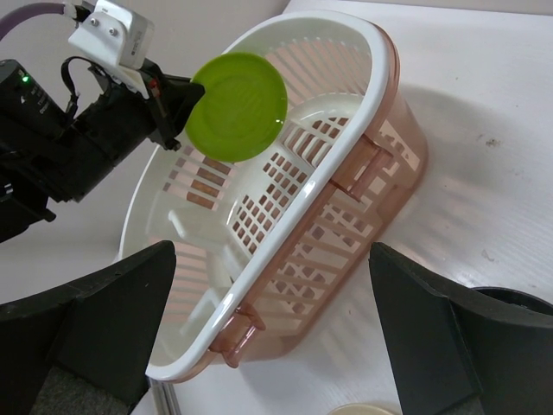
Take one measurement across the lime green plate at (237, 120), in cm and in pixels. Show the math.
Real size ≈ 14.5 cm
Edges: (229, 161), (246, 52)
Size in pixels = √((246 − 229)² + (161 − 52)²) = 110 px
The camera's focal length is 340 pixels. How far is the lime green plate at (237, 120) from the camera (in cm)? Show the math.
Distance = focal length × real size / size in pixels = 340 × 14.5 / 110 = 44.8 cm
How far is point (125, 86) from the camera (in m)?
0.319
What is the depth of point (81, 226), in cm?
78.5
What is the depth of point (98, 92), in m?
0.670
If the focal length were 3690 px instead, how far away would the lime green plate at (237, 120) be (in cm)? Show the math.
Distance = focal length × real size / size in pixels = 3690 × 14.5 / 110 = 486.4 cm
